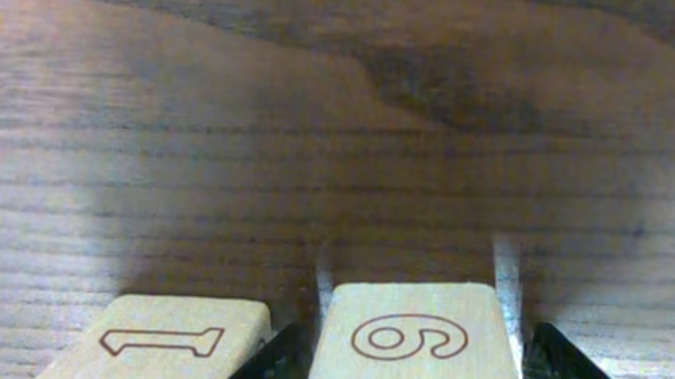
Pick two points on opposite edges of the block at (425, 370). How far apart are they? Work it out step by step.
Physical size ≈ 3.0 cm
Endpoints: (312, 370), (516, 370)
Apparent size = 516 - 312 = 204 px
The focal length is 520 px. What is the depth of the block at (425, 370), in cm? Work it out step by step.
Distance = focal length × physical size / apparent size = 520 × 3.0 / 204 = 7.6 cm
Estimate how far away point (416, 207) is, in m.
0.090
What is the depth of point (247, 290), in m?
0.096
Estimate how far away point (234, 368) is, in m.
0.082
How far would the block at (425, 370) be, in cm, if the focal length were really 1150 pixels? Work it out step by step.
Distance = focal length × physical size / apparent size = 1150 × 3.0 / 204 = 16.9 cm
